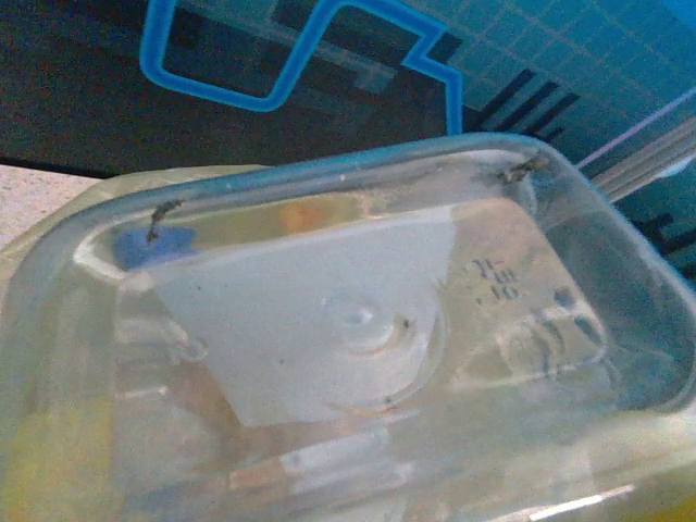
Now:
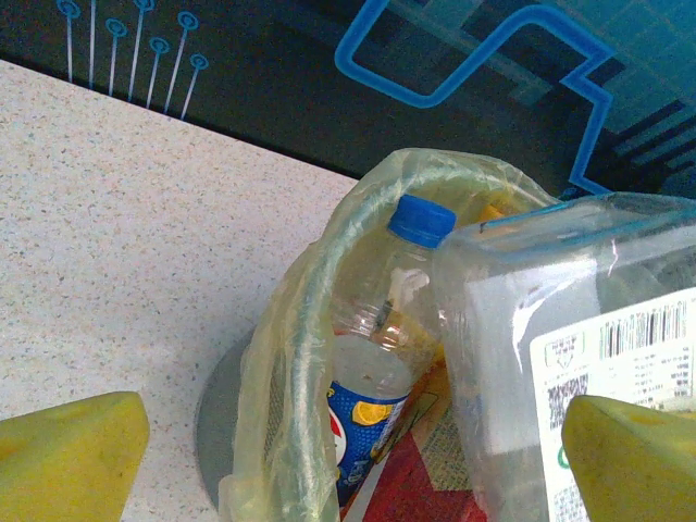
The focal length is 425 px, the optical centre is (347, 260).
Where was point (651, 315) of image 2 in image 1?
moved
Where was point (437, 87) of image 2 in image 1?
[272, 87]
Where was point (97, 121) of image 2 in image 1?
out of view
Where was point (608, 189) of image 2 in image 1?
hidden
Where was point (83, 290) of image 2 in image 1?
out of view
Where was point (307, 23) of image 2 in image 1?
[91, 34]
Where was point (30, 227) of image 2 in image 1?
out of view
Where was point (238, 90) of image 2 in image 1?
[46, 120]
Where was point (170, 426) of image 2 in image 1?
out of view
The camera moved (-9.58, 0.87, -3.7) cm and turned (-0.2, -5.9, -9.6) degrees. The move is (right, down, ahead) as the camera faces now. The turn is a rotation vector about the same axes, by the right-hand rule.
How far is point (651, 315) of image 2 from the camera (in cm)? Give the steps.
Match in image 1: it moved, so can't triangulate
Estimated depth ~ 14.2 cm
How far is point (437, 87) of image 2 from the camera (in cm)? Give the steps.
Match in image 1: (272, 87)
Lens distortion: small
Corrected for the turn = (272, 87) rotated by (0.2, 5.9, 9.6) degrees = (346, 81)
Disparity in x = 346 - 437 = -91 px
Pixels from centre = 346 - 347 = -1 px
Depth = (focal length * move right - pixels from centre * move ahead) / disparity = (425 * (-9.58) - (-1) * (-3.7)) / (-91) = (-4071.5 - 3.7) / (-91) = -4075.2 / (-91) = 44.8 cm
